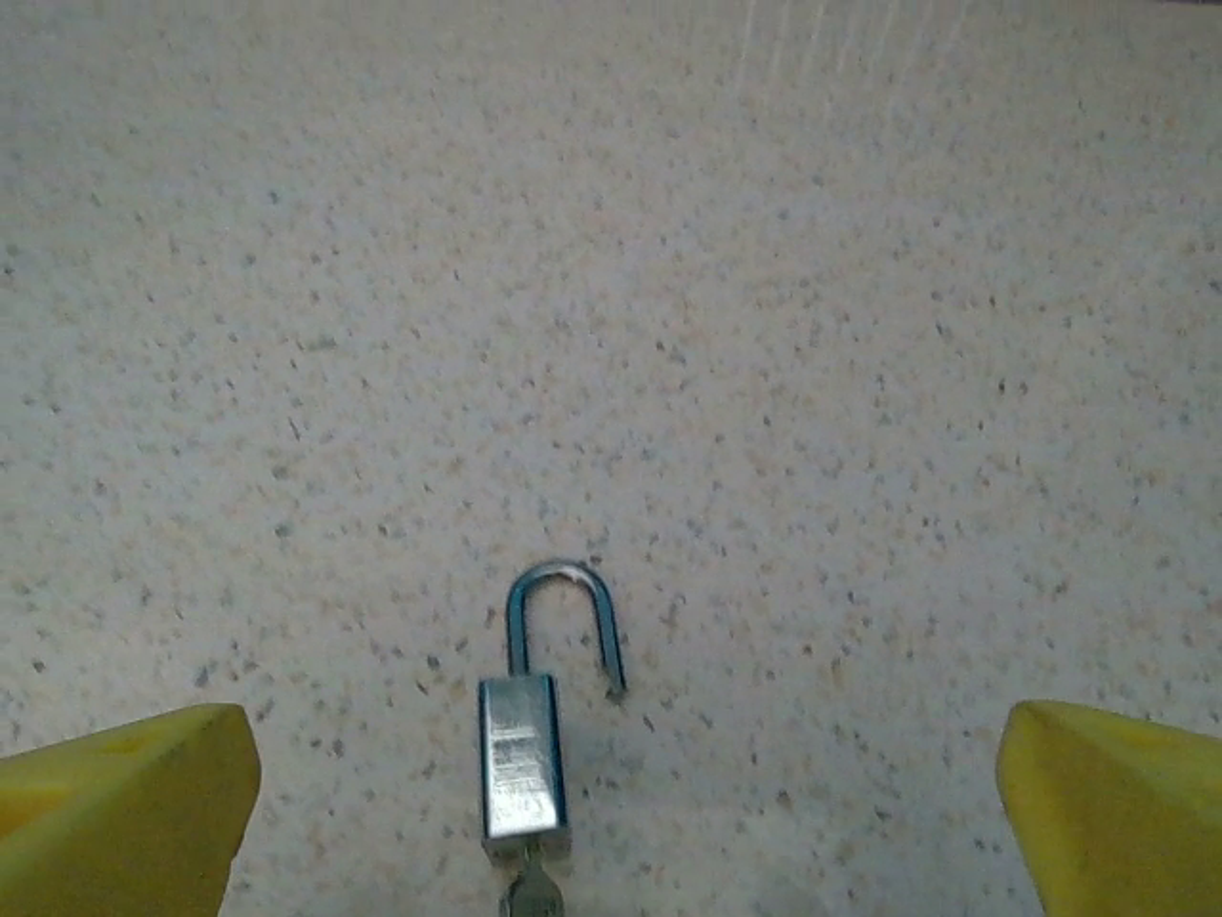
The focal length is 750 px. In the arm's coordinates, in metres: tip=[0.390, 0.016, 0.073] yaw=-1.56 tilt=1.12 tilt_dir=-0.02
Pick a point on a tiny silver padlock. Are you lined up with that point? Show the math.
Tiny silver padlock: at (520, 715)
Going straight down, the gripper lands at: (602, 846)
Gap right in the image ≈ -0.015 m
Gap up in the image ≈ 0.016 m
Image right, in the arm's axes = (cos(yaw), sin(yaw)) = (cos(-1.56), sin(-1.56)) = (0.011, -1.000)
Image up, in the arm's axes = (-sin(yaw), cos(yaw)) = (1.000, 0.011)
Move = gap right * image right + gap up * image up = -0.015 * (0.011, -1.000) + 0.016 * (1.000, 0.011) = (0.016, 0.015) m
Goal = tip + move = (0.390, 0.016) + (0.016, 0.015) = (0.406, 0.031) m
Distance to move = sqrt(0.016^2 + 0.015^2) = 0.022 m
Lined up (within 0.02 m)? 0.022 >= 0.02, so no
